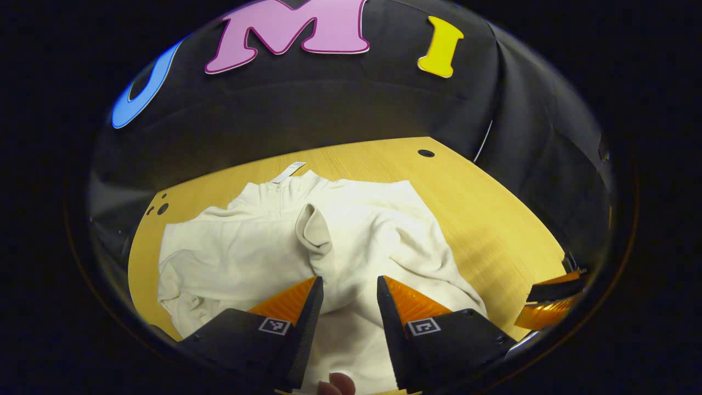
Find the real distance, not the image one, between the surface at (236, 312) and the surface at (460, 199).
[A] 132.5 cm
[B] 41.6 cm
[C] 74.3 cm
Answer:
B
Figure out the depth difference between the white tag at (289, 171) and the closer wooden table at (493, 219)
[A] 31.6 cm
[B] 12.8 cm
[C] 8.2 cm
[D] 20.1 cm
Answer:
B
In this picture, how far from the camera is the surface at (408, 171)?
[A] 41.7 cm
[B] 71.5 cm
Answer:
A
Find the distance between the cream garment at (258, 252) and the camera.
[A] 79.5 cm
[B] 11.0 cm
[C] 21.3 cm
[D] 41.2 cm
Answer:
C
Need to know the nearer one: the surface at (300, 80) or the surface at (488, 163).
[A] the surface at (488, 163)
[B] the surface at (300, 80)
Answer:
B
